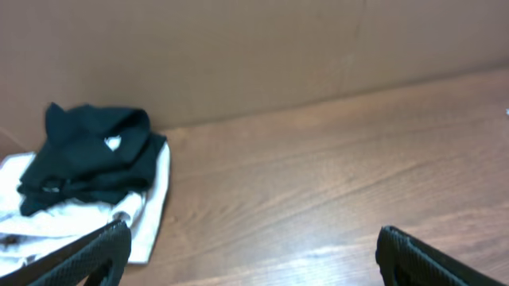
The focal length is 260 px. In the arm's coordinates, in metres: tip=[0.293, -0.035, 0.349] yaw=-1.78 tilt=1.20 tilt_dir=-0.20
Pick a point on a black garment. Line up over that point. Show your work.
Black garment: at (85, 171)
Going straight down, the gripper lands: below the image
Offset right in the image ≈ -0.275 m
Offset up in the image ≈ 0.200 m
Image right, in the arm's axes = (cos(yaw), sin(yaw)) = (cos(-1.78), sin(-1.78)) = (-0.208, -0.978)
Image up, in the arm's axes = (-sin(yaw), cos(yaw)) = (0.978, -0.208)
Move = offset right × image right + offset up × image up = -0.275 × (-0.208, -0.978) + 0.200 × (0.978, -0.208) = (0.253, 0.227) m
New position = tip + move = (0.293, -0.035) + (0.253, 0.227) = (0.546, 0.192) m
Distance to move = √(0.253² + 0.227²) = 0.340 m
Lined up to begin with (within 0.02 m)? 0.340 ≥ 0.02, so no
